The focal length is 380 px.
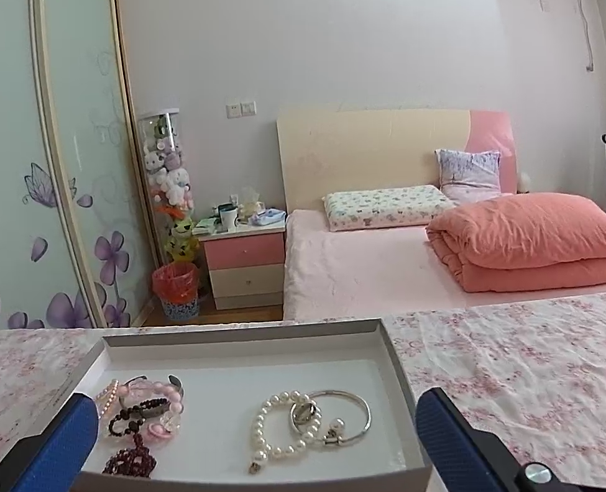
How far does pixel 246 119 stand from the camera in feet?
7.271

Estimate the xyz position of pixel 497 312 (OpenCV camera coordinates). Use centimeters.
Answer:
(26.2, 8.1, 46.0)

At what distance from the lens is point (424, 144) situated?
7.175ft

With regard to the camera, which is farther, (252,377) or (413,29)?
(413,29)

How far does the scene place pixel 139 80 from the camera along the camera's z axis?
83.14 inches

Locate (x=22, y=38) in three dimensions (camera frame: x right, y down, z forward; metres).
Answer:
(-1.128, -0.926, 1.118)

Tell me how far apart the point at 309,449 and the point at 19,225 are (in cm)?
140.3

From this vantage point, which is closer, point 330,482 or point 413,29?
point 330,482

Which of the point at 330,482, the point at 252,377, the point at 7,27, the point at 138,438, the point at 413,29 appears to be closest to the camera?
the point at 330,482

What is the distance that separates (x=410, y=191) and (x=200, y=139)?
1.279 meters

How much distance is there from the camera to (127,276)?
6.529ft

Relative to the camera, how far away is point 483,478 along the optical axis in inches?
2.60

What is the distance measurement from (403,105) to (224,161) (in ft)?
3.770

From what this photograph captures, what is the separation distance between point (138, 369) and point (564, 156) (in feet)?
9.640

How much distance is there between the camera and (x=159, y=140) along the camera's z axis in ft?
6.727

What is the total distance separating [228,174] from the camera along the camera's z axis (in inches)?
90.80

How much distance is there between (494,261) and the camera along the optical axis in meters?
1.094

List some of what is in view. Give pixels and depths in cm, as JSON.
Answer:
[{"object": "grey tray", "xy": [227, 399], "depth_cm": 34.4}]
